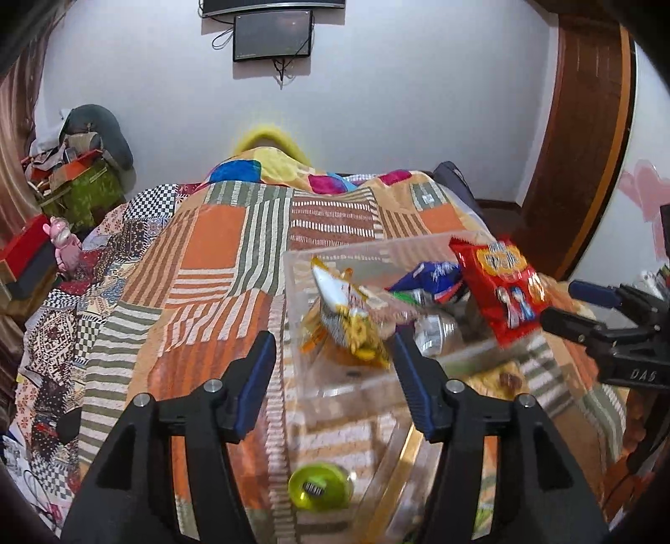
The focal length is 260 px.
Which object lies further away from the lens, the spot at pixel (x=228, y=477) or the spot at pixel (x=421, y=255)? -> the spot at pixel (x=421, y=255)
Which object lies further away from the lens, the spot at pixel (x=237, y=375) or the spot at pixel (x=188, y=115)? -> the spot at pixel (x=188, y=115)
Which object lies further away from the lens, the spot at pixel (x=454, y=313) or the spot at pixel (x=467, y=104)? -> the spot at pixel (x=467, y=104)
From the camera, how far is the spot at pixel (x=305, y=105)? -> roughly 46.8 inches
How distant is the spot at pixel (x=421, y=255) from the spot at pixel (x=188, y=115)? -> roughly 57.1 inches
